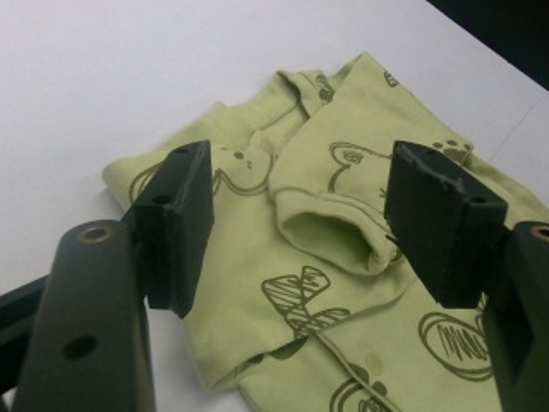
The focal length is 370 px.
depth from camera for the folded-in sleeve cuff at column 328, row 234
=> 17.8 cm
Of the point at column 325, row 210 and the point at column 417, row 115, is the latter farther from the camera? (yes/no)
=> yes
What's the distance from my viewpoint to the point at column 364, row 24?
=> 36.8 cm
